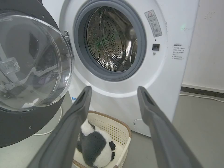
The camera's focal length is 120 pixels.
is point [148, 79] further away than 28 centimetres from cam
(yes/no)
yes
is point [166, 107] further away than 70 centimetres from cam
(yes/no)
no
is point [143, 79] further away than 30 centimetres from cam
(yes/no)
yes
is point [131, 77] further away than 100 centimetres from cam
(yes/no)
no
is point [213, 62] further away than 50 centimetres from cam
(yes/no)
yes
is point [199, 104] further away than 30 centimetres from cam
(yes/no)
yes
